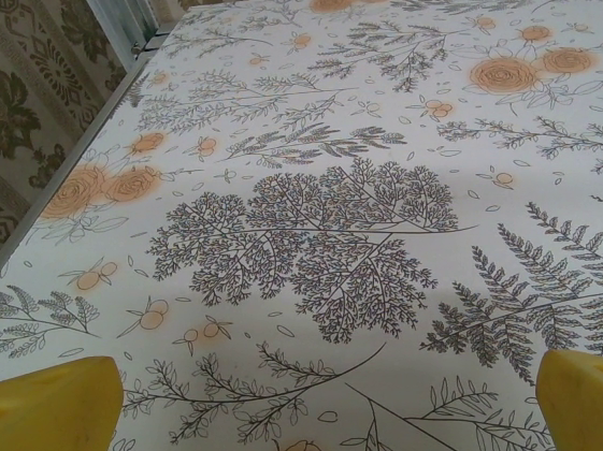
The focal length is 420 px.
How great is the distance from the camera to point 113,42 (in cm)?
43.3

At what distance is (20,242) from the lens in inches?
9.60

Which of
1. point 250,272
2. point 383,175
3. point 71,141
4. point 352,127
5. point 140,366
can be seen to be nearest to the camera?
point 140,366

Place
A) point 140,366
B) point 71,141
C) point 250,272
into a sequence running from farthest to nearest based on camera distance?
1. point 71,141
2. point 250,272
3. point 140,366

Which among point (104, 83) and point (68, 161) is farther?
point (104, 83)

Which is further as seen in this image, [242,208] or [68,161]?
[68,161]

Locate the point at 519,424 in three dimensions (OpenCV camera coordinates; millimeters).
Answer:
(74, 67, 138)

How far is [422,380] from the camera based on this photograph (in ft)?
0.50

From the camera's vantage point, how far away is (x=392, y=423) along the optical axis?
0.15 metres

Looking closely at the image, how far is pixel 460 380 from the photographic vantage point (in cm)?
15.0

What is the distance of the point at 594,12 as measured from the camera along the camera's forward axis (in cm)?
28.4

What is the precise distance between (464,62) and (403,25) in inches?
2.85

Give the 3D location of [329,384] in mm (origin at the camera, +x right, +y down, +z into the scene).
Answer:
(11, 61, 159)

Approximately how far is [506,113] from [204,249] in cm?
18.6

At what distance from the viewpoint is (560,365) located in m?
0.08

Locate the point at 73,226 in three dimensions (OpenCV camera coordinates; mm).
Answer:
(-130, 0, 244)

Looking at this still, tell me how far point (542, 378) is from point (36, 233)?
0.26 m

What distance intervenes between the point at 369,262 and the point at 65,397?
135 mm

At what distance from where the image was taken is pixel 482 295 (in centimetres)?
16.9

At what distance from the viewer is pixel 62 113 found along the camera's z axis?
376mm

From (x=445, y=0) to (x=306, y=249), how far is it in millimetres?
263

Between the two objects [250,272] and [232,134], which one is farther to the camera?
[232,134]

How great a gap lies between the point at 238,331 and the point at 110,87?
1.166 feet
